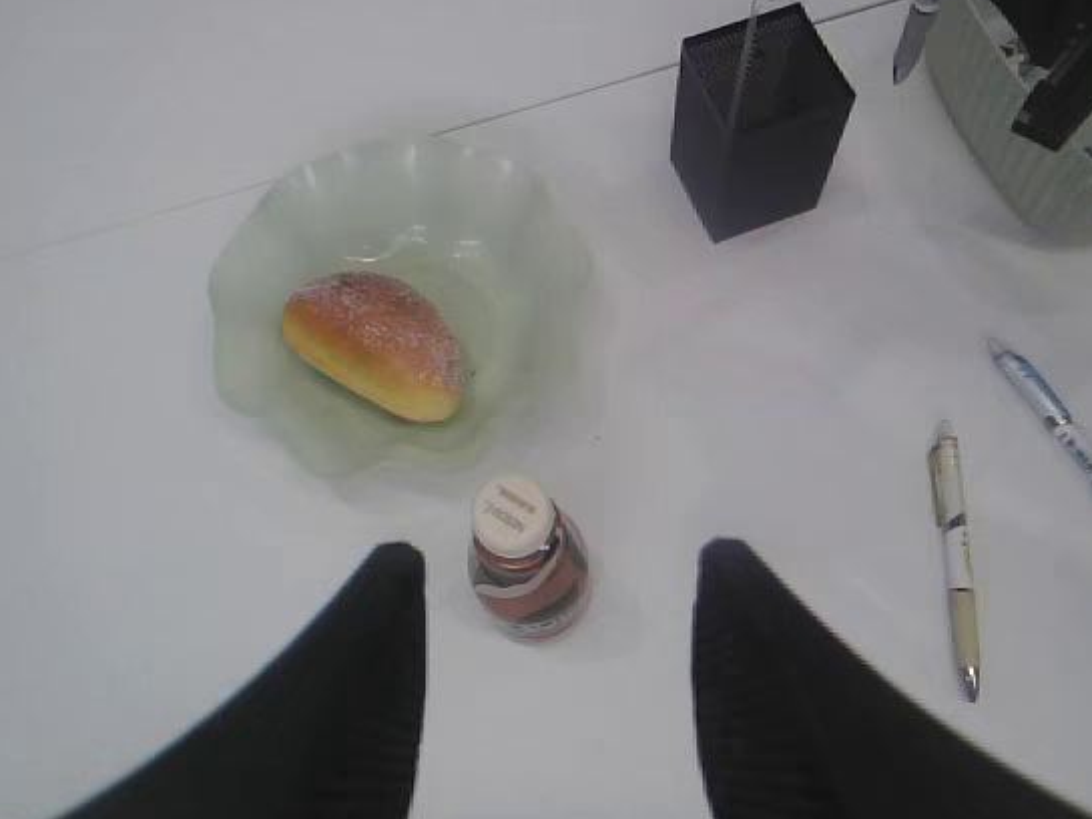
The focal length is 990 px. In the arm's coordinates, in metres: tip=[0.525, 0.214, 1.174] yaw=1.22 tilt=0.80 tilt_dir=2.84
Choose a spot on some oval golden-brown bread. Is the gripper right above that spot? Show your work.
Oval golden-brown bread: pixel (360, 326)
Spot straight below the gripper: (583, 766)
Offset right in the image ≈ -0.119 m
Offset up in the image ≈ 0.215 m
Image right, in the arm's axes = (cos(yaw), sin(yaw)) = (cos(1.22), sin(1.22)) = (0.344, 0.939)
Image up, in the arm's axes = (-sin(yaw), cos(yaw)) = (-0.939, 0.344)
Move = offset right × image right + offset up × image up = -0.119 × (0.344, 0.939) + 0.215 × (-0.939, 0.344) = (-0.243, -0.038) m
Goal = tip + move = (0.525, 0.214) + (-0.243, -0.038) = (0.282, 0.176) m
Distance to move = √((-0.243)² + (-0.038)²) = 0.246 m
Lined up (within 0.02 m)? 0.246 ≥ 0.02, so no
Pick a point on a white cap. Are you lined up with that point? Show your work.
White cap: pixel (514, 514)
Spot straight below the gripper: (583, 766)
Offset right in the image ≈ -0.025 m
Offset up in the image ≈ 0.082 m
Image right, in the arm's axes = (cos(yaw), sin(yaw)) = (cos(1.22), sin(1.22)) = (0.344, 0.939)
Image up, in the arm's axes = (-sin(yaw), cos(yaw)) = (-0.939, 0.344)
Move = offset right × image right + offset up × image up = -0.025 × (0.344, 0.939) + 0.082 × (-0.939, 0.344) = (-0.086, 0.005) m
Goal = tip + move = (0.525, 0.214) + (-0.086, 0.005) = (0.439, 0.219) m
Distance to move = √((-0.086)² + 0.005²) = 0.086 m
Lined up (within 0.02 m)? 0.086 ≥ 0.02, so no
